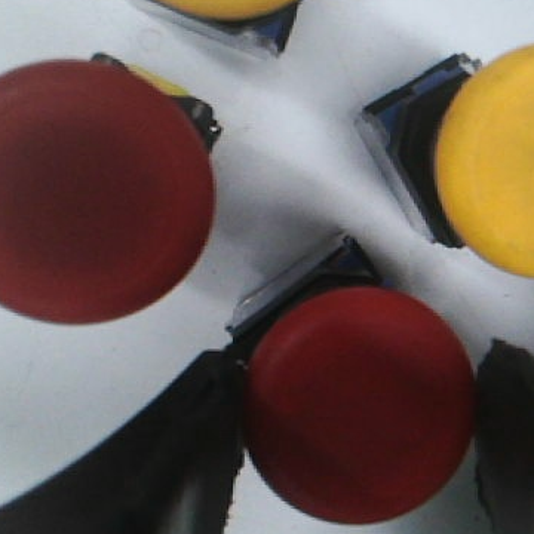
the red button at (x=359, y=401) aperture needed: 4 centimetres
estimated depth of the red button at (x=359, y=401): 11 centimetres
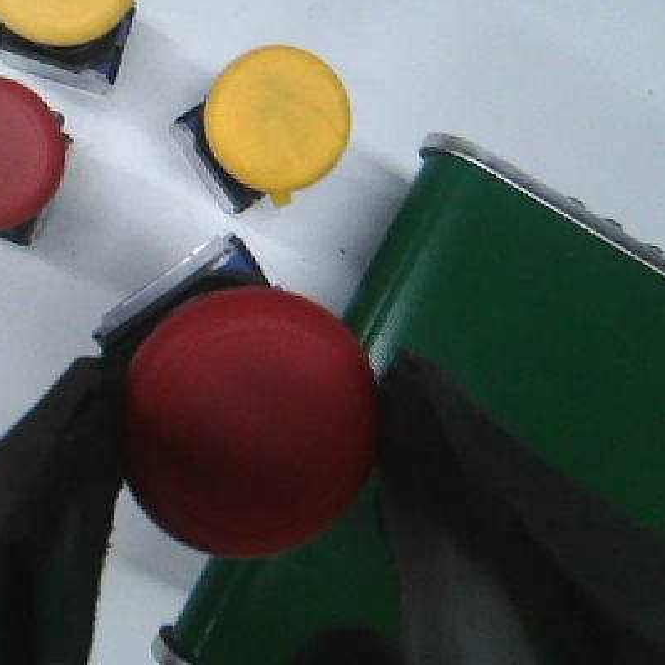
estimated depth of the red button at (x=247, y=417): 11 centimetres
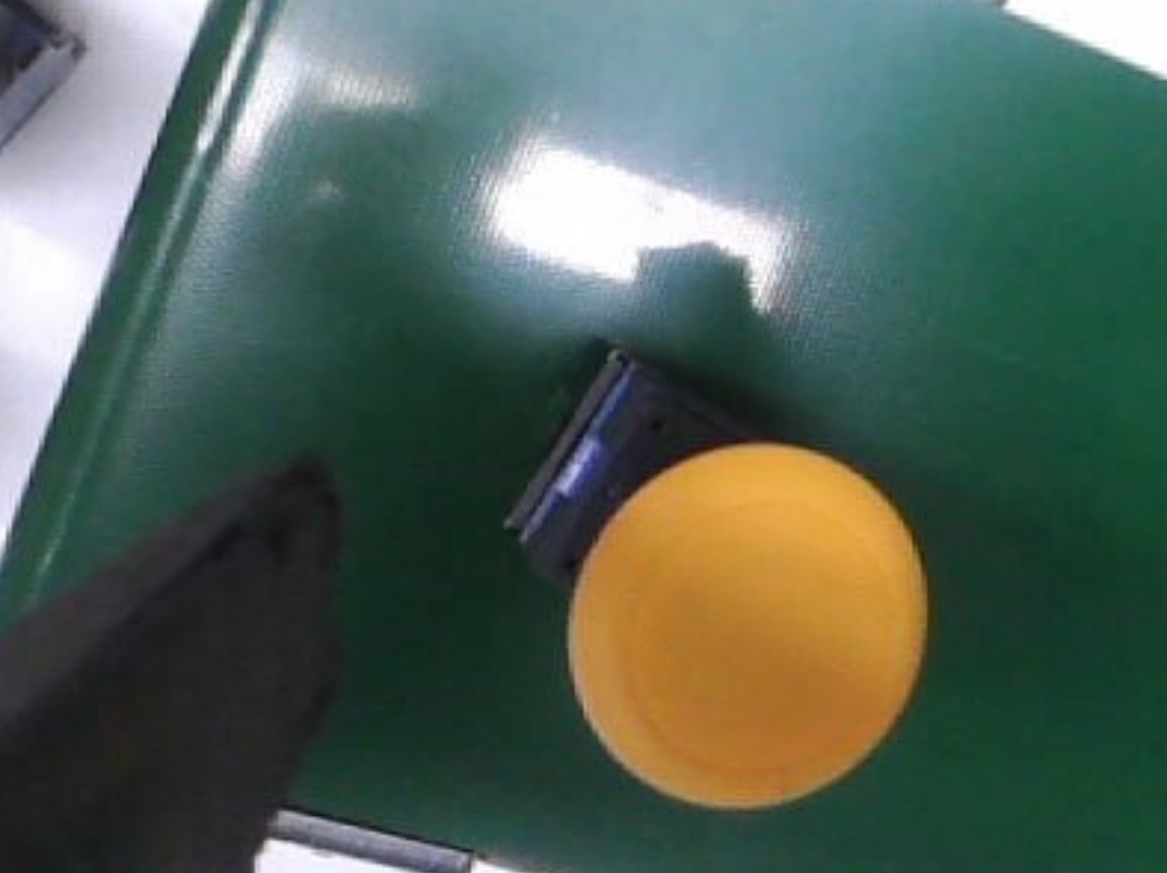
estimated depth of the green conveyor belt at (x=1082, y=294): 24 centimetres
